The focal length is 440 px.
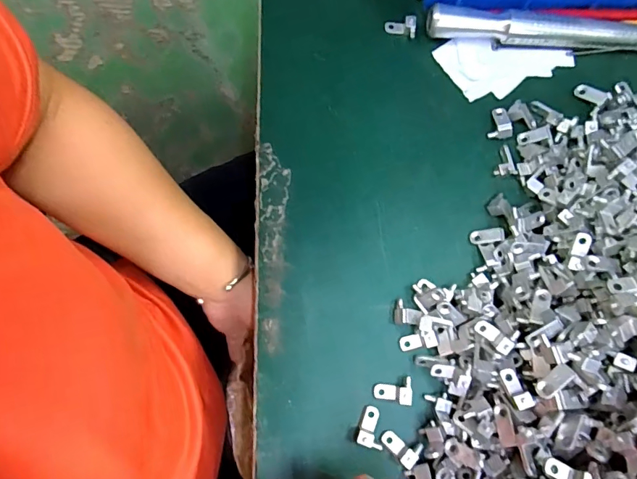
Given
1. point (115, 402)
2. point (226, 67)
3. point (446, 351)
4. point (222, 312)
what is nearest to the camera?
point (115, 402)

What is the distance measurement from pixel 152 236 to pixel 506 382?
25.3cm

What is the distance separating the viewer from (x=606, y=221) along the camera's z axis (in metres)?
0.271

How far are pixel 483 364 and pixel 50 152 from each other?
12.00 inches

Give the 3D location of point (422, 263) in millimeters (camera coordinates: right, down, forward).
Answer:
(74, 17, 313)

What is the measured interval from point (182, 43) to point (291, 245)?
43.07 inches

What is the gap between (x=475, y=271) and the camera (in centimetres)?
30.9

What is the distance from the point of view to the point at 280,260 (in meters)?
0.312

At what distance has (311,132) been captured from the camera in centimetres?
33.4

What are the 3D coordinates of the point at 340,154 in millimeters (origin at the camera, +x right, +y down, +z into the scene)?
(17, -65, 332)

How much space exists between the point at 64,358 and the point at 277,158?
7.69 inches

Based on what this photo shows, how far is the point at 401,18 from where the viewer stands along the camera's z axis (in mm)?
350

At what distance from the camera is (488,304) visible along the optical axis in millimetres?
290

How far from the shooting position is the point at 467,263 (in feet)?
1.026

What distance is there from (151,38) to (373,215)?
3.757ft

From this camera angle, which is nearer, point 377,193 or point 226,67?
point 377,193

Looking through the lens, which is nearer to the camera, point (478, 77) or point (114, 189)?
point (114, 189)

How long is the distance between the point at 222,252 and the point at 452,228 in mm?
174

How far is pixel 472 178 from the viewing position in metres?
0.328

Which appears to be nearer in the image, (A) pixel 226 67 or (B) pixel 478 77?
(B) pixel 478 77

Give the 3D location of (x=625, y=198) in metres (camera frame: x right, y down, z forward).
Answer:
(0.192, -0.026, 0.276)

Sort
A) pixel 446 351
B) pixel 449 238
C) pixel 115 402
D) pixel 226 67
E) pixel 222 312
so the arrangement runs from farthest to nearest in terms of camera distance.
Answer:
pixel 226 67 > pixel 222 312 > pixel 449 238 > pixel 446 351 > pixel 115 402

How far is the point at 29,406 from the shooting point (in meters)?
0.173
